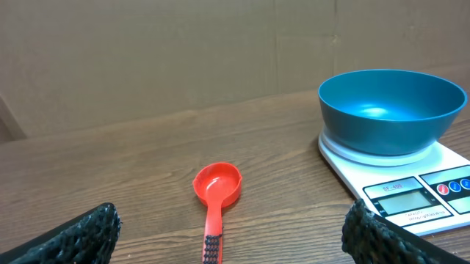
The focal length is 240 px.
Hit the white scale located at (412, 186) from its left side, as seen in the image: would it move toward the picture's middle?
No
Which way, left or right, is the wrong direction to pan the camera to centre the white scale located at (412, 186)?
Left
